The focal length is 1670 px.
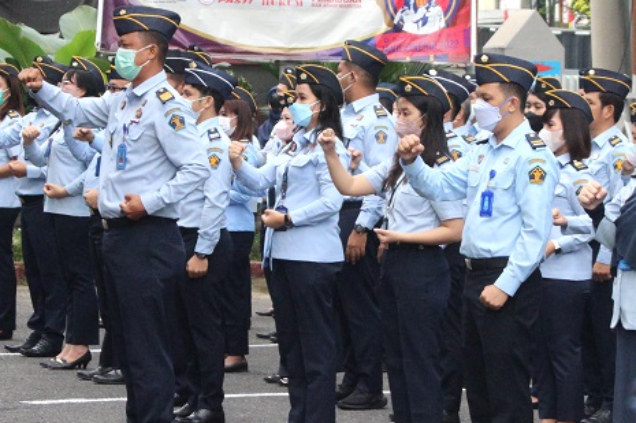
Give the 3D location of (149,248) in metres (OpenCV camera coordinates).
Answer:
(-0.82, 0.18, 8.14)

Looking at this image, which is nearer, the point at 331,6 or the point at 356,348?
the point at 356,348

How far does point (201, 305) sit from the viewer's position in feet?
32.2

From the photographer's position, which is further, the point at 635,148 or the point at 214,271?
the point at 214,271

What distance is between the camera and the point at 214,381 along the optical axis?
976 centimetres

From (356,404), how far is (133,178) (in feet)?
9.94

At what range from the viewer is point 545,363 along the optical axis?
9.58 meters

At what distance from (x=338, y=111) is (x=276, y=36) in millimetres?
9432

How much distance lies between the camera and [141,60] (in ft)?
27.4

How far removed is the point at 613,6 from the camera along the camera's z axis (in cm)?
1855

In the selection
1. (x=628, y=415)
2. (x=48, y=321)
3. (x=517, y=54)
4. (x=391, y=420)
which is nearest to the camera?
(x=628, y=415)

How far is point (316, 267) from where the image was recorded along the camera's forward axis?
942cm

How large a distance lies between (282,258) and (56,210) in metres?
3.13

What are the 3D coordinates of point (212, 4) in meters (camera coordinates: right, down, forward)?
(-1.15, -2.26, 18.30)

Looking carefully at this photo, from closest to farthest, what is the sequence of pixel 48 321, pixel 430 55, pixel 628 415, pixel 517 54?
pixel 628 415
pixel 48 321
pixel 430 55
pixel 517 54

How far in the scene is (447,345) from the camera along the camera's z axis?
32.9 ft

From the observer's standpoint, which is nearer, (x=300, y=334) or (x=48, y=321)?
(x=300, y=334)

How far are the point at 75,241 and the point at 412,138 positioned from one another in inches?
191

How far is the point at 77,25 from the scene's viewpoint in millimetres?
19534

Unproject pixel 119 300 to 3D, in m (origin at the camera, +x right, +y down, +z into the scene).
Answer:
(-0.96, 0.43, 8.12)

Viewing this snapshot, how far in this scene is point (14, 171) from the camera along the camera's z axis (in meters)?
12.7

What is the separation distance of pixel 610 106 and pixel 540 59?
1310 cm

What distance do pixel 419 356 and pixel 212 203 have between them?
2.38 meters
